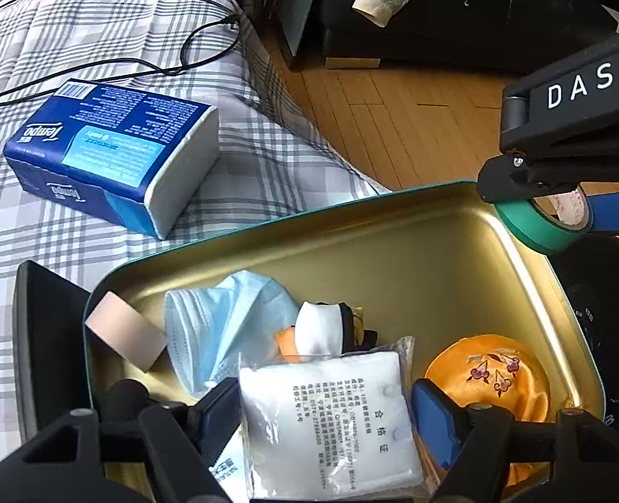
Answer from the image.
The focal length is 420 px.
Find the distance between pixel 260,381 and the camera. In centimeters, please. Answer: 13.0 centimeters
Find the distance between pixel 488,320 and the camera. In centimeters, please. Answer: 26.8 centimeters
Find the distance between pixel 429,111 and the camera. In centimeters, please. Answer: 102.0 centimeters
Find the distance between pixel 442,61 and the camera. In centimeters, please. Answer: 107.1 centimeters
Find the distance between pixel 255,382 and the camera. In centimeters, please. Answer: 13.0 centimeters
Find the distance between pixel 577,229 and the camera. In centimeters, please. Answer: 14.3 centimeters
